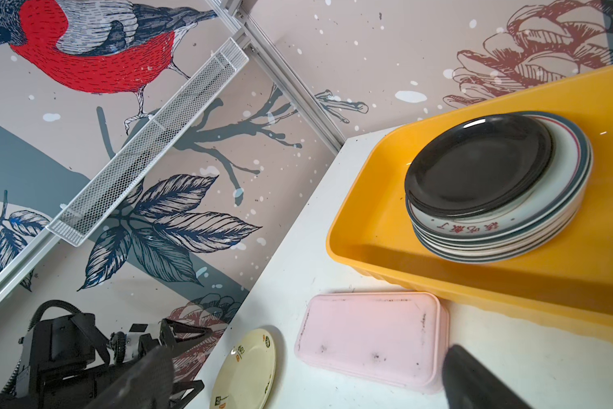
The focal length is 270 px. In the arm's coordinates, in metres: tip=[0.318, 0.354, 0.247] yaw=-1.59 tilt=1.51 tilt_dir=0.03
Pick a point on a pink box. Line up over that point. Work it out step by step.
Pink box: pixel (370, 335)
Spot straight below the gripper: below the image
Offset right in the image ≈ -0.068 m
Offset up in the image ≈ 0.139 m
Image right, in the arm's axes = (cos(yaw), sin(yaw)) = (cos(-1.59), sin(-1.59)) = (-0.019, -1.000)
Image up, in the arm's axes = (-sin(yaw), cos(yaw)) = (1.000, -0.019)
Move = offset right · image right + offset up · image up = -0.068 · (-0.019, -1.000) + 0.139 · (1.000, -0.019) = (0.140, 0.065) m
Goal = tip + move = (0.318, 0.354) + (0.140, 0.065) = (0.458, 0.419) m
Length of the move = √(0.140² + 0.065²) = 0.154 m
Lined up already (within 0.02 m)? 0.154 ≥ 0.02, so no
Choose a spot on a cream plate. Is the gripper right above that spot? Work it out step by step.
Cream plate: pixel (246, 376)
Spot straight below the gripper: below the image
Offset right in the image ≈ -0.322 m
Offset up in the image ≈ 0.196 m
Image right, in the arm's axes = (cos(yaw), sin(yaw)) = (cos(-1.59), sin(-1.59)) = (-0.019, -1.000)
Image up, in the arm's axes = (-sin(yaw), cos(yaw)) = (1.000, -0.019)
Move = offset right · image right + offset up · image up = -0.322 · (-0.019, -1.000) + 0.196 · (1.000, -0.019) = (0.202, 0.318) m
Goal = tip + move = (0.318, 0.354) + (0.202, 0.318) = (0.520, 0.672) m
Length of the move = √(0.202² + 0.318²) = 0.377 m
Lined up (within 0.02 m)? 0.377 ≥ 0.02, so no
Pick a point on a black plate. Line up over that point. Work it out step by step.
Black plate: pixel (476, 167)
Spot straight below the gripper: below the image
Offset right in the image ≈ 0.126 m
Offset up in the image ≈ 0.232 m
Image right, in the arm's axes = (cos(yaw), sin(yaw)) = (cos(-1.59), sin(-1.59)) = (-0.019, -1.000)
Image up, in the arm's axes = (-sin(yaw), cos(yaw)) = (1.000, -0.019)
Move = offset right · image right + offset up · image up = 0.126 · (-0.019, -1.000) + 0.232 · (1.000, -0.019) = (0.230, -0.130) m
Goal = tip + move = (0.318, 0.354) + (0.230, -0.130) = (0.548, 0.224) m
Length of the move = √(0.230² + (-0.130)²) = 0.264 m
Lined up already (within 0.02 m)? 0.264 ≥ 0.02, so no
